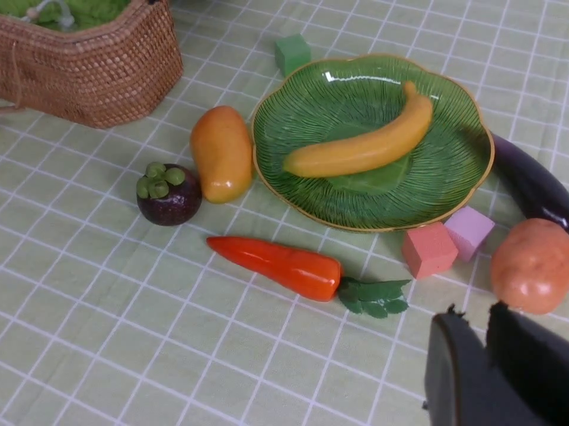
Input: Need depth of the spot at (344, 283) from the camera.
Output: approximately 48.3 centimeters
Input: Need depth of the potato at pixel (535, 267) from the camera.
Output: approximately 45.8 centimeters
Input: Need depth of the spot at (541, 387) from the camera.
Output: approximately 8.6 centimeters
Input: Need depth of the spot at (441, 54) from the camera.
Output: approximately 70.8 centimeters
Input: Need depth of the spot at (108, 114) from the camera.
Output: approximately 62.1 centimeters
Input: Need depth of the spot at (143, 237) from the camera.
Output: approximately 55.2 centimeters
